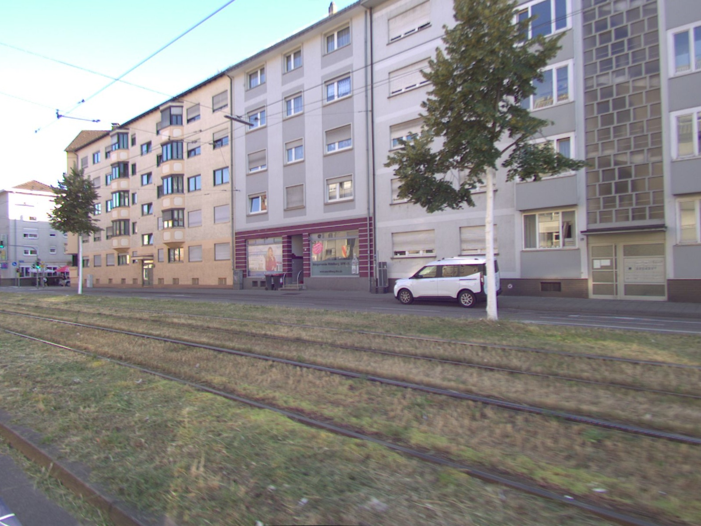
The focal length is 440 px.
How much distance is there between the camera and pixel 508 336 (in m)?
8.50

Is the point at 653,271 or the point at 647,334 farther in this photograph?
the point at 653,271

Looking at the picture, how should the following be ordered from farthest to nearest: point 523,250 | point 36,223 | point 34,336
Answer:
point 36,223
point 523,250
point 34,336

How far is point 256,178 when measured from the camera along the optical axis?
1167 inches

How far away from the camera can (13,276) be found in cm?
6514

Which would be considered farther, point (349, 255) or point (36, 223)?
point (36, 223)

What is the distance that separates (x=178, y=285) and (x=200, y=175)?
29.8 feet

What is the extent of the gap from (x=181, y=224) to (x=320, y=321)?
2789cm

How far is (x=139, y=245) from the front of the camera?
3979 centimetres

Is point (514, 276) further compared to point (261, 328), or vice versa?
point (514, 276)

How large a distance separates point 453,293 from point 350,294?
23.8 feet

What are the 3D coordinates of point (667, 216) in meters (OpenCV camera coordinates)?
(10.91, -1.58, 16.05)

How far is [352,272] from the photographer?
24837 mm

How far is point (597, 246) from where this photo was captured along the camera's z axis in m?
17.4

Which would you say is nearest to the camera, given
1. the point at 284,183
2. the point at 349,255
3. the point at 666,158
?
the point at 666,158

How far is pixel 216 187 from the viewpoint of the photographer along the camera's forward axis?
3248 centimetres

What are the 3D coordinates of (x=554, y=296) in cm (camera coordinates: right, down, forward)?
(806, 131, 1812)

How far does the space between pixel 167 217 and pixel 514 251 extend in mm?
27706

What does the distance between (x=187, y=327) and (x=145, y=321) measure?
258 cm

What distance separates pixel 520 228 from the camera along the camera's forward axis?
751 inches

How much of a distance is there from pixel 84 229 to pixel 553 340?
1080 inches

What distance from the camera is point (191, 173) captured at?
34459 mm

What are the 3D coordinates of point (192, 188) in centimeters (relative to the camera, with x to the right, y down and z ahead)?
(-1334, -610, 3607)
